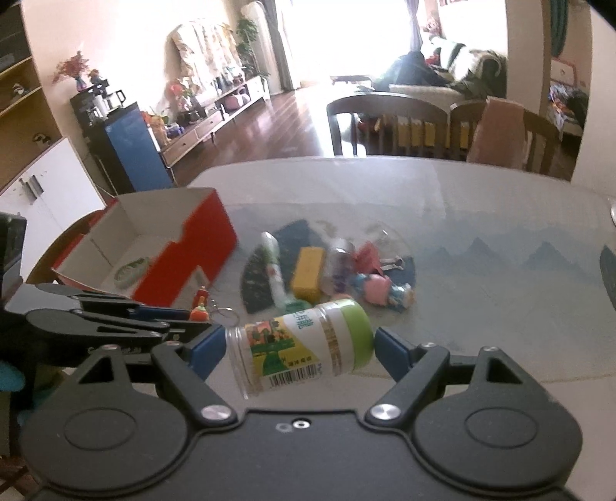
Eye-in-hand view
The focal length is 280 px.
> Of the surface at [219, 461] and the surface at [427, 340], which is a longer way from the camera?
surface at [427, 340]
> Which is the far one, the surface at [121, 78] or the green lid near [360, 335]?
surface at [121, 78]
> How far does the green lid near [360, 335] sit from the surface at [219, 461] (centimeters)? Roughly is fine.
9
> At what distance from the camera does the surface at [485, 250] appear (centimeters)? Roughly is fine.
34
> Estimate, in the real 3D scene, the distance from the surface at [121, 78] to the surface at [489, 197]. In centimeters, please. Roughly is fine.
298
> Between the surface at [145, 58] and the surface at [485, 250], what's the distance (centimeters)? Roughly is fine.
326
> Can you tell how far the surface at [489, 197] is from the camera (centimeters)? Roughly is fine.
41
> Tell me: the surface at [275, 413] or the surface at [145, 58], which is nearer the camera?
surface at [275, 413]
